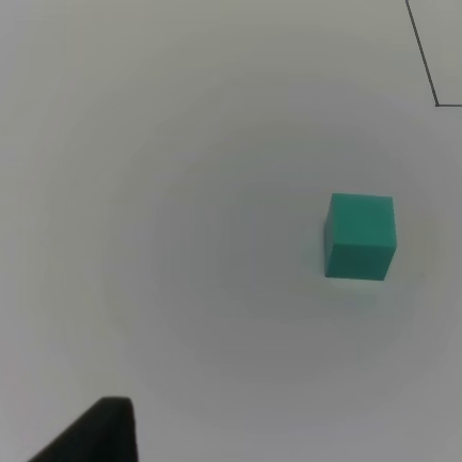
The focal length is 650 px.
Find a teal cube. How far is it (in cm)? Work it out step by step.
Location: (360, 237)
Edge pixels: (357, 279), (363, 196)
Apparent size = √((363 − 357)² + (279 − 196)²) = 83 px
Actual size ≈ 5.4 cm
Depth = focal length × actual size ÷ apparent size = 650 × 5.4 ÷ 83 = 42.3 cm
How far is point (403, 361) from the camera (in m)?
0.391
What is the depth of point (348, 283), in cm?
42.1
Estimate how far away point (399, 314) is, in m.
0.411
